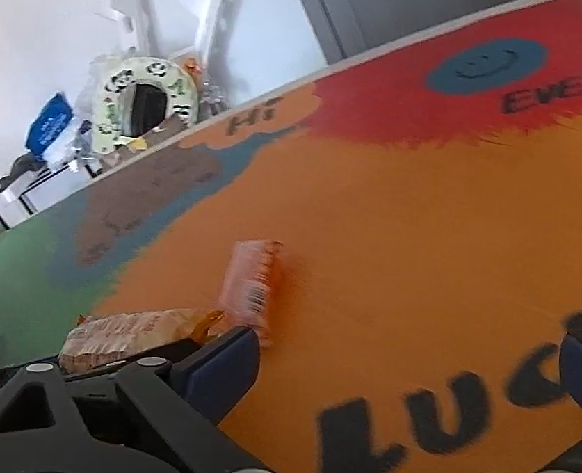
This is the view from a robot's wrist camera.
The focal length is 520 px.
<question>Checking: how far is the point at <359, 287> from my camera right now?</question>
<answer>about 23 centimeters</answer>
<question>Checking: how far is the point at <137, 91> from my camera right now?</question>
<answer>about 164 centimeters</answer>
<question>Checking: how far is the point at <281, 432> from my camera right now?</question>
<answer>about 19 centimeters</answer>
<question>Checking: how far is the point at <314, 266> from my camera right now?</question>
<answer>about 26 centimeters</answer>
